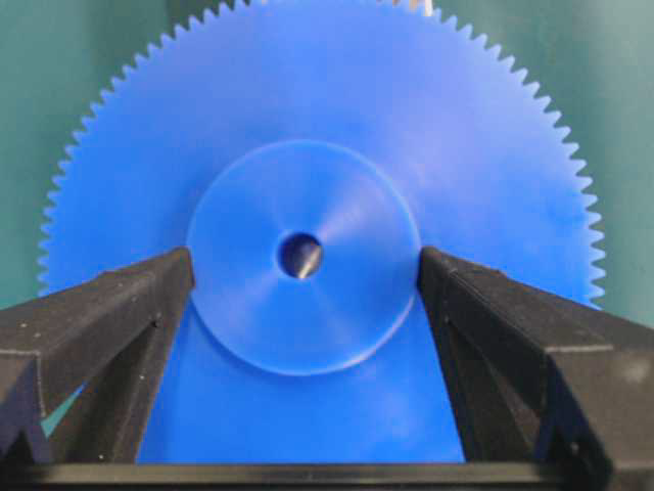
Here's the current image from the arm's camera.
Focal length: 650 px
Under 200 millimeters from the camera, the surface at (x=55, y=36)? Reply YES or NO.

NO

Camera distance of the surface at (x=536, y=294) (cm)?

The depth is 12.3 centimeters.

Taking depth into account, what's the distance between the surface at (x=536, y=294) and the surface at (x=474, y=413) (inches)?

1.1 inches

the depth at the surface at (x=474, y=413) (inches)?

The surface at (x=474, y=413) sits about 5.2 inches away.

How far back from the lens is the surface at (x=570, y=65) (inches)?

About 9.5 inches from the camera.

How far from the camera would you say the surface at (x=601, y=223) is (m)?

0.246 meters from the camera.

